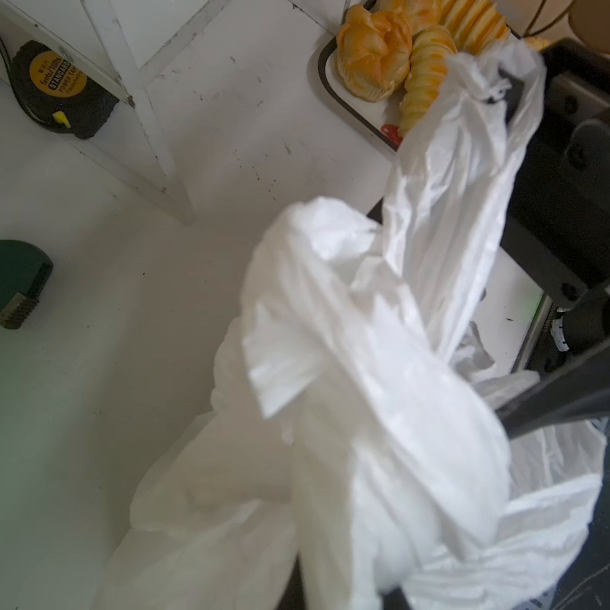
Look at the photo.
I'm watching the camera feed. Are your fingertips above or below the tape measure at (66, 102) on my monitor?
Below.
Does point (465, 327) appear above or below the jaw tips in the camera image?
Above.
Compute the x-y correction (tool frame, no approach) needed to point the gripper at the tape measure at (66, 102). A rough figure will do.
24 centimeters left; 10 centimeters up.
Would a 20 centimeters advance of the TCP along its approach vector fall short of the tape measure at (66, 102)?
Yes.
